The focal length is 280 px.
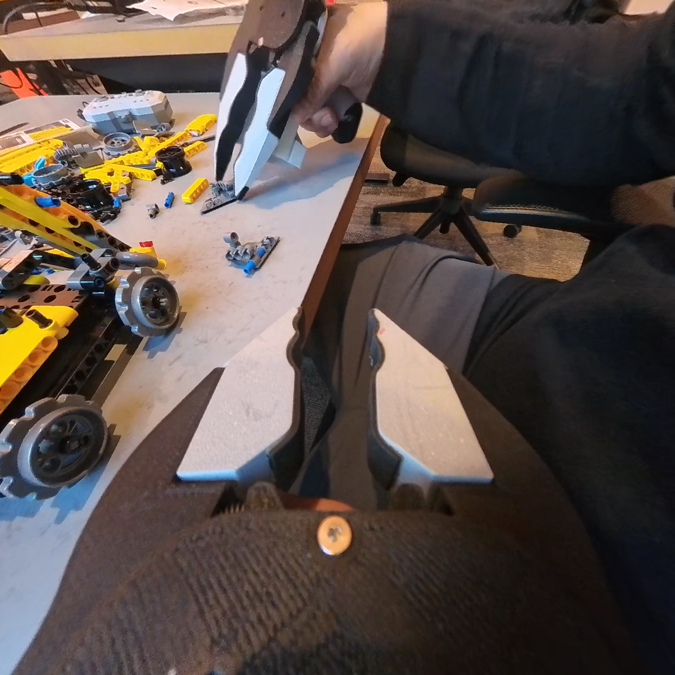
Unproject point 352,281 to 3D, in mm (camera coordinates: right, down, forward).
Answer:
(16, -61, 310)

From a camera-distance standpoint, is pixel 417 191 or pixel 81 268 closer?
pixel 81 268

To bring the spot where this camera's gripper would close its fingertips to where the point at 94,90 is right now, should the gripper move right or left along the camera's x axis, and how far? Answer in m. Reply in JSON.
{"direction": "left", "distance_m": 0.979}

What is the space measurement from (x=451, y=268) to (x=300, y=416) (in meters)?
0.280

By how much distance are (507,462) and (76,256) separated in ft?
0.881

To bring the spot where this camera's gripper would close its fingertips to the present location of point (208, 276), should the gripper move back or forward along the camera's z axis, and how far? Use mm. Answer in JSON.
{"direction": "forward", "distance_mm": 56}

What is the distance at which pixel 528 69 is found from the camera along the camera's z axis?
228 millimetres

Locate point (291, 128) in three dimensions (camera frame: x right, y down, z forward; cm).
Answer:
(-4.1, -18.7, 25.4)

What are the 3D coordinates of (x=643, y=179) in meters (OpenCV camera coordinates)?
(0.267, -0.138, 0.248)

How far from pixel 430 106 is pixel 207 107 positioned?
1.286 ft

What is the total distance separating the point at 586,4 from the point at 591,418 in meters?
0.973

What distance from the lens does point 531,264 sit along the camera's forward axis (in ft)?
3.826

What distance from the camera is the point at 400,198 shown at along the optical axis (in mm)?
1502

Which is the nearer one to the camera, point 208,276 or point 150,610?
point 150,610

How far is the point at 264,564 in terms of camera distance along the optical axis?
46 mm

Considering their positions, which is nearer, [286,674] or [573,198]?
[286,674]

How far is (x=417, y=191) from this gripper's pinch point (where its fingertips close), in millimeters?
1634

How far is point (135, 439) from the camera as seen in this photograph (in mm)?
138

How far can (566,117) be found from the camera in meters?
0.235

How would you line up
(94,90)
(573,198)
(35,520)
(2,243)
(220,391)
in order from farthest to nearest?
(94,90), (573,198), (2,243), (35,520), (220,391)

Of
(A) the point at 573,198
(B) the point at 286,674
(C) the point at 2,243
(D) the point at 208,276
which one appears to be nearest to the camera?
(B) the point at 286,674

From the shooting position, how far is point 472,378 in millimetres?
212

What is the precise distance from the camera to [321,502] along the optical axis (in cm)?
14.4

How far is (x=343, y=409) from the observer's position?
0.229m

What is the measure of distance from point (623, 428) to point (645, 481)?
2.1 centimetres

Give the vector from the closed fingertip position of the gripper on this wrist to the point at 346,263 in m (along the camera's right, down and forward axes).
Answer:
(0.011, -0.071, 0.175)

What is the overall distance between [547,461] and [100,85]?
166.4 centimetres
